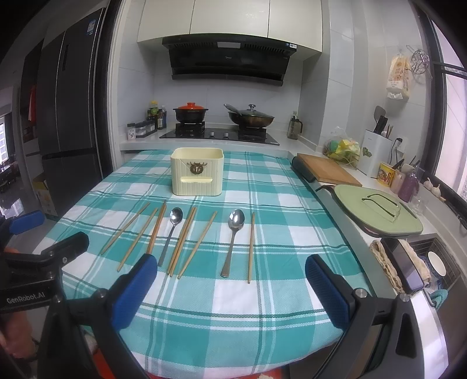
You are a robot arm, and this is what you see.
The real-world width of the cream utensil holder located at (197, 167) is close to 153 mm.
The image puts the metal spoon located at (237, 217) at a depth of 446 mm.
